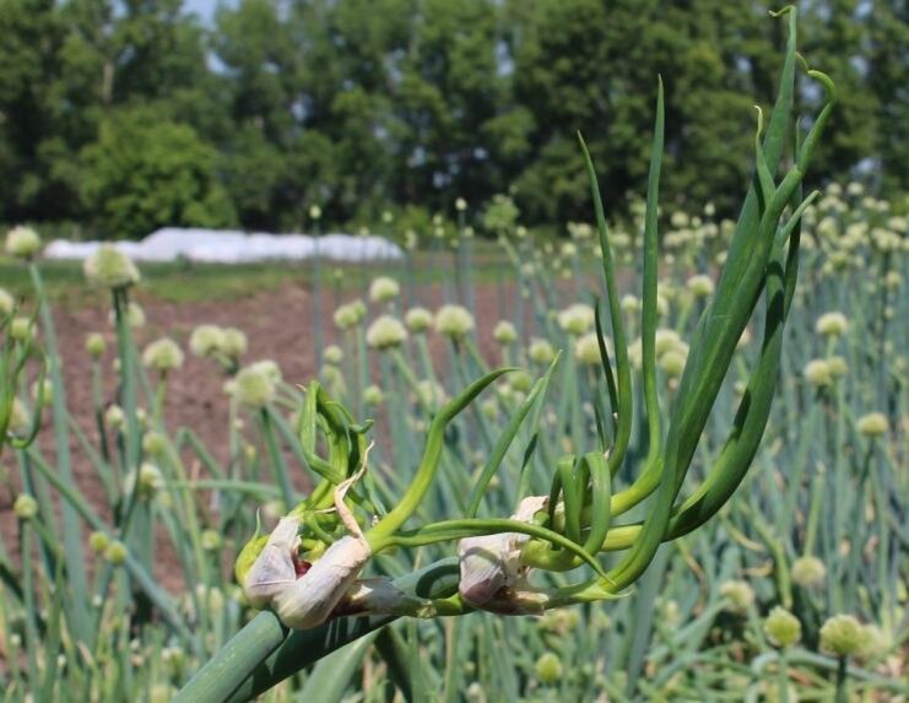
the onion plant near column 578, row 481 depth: 55.2 centimetres.
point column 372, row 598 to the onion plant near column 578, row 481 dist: 6.7 centimetres.
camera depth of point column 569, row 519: 54.8 centimetres.
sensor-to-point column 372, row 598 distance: 54.8 centimetres.
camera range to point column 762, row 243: 54.4 centimetres.
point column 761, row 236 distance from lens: 54.5 centimetres.
